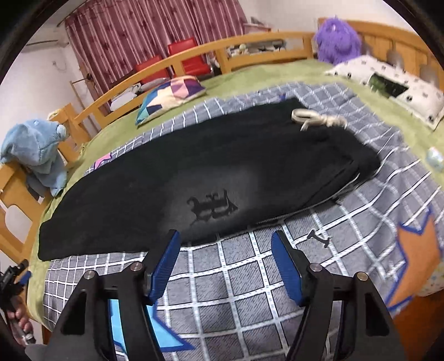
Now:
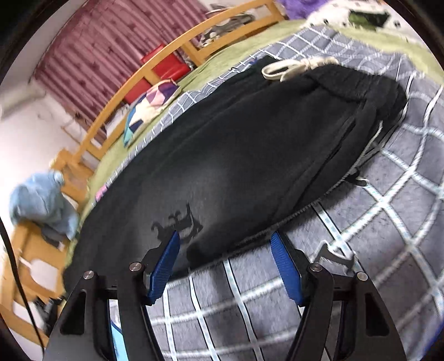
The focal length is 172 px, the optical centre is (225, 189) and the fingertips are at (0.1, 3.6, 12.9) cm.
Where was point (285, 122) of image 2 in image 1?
[300, 156]
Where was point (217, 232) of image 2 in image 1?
[248, 213]
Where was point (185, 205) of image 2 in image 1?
[222, 190]
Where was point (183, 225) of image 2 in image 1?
[219, 204]
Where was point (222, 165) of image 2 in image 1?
[254, 171]
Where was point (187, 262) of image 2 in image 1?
[221, 229]
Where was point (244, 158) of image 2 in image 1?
[271, 171]
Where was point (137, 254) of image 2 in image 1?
[162, 221]
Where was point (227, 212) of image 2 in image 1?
[257, 202]
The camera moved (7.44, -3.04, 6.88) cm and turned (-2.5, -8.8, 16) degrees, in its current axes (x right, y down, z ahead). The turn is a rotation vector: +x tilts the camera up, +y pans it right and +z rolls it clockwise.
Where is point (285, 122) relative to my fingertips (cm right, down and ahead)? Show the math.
Same point in image 1: (300, 156)
Lens distortion: too large to triangulate
Depth by eye ≈ 14.5 cm
Right of the camera ≈ 5.6 cm
Down from the camera ≈ -6.3 cm
Offset = (right, down, depth) - fingertips = (5.6, -6.3, 14.5) - (0.1, 3.6, 12.9) = (5.5, -9.9, 1.6) cm
Between the fingers? no
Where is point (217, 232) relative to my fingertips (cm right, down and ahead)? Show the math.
Same point in image 1: (248, 213)
Lens distortion: small
Without the rotation = (248, 213) rotated by (2.5, 8.8, -16) degrees = (280, 195)
Parallax in x = 280 - 217 = 63 px
Pixels from centre = 280 - 225 = 55 px
Depth = (focal length · move right - pixels from centre · move ahead) / parallax = (172 · 7.44 - 55 · 6.88) / 63 = (1279.68 - 378.4) / 63 = 901.28 / 63 = 14.3 cm
Right of the camera = (x - centre x) · depth / focal length = (217 - 225) · 14.3 / 172 = -0.7 cm
Down from the camera = (y - centre y) · depth / focal length = (232 - 189) · 14.3 / 172 = 3.6 cm
Offset = (right, down, depth) - fingertips = (-0.7, 3.6, 14.3) - (0.1, 3.6, 12.9) = (-0.8, 0.0, 1.4) cm
Between the fingers? maybe
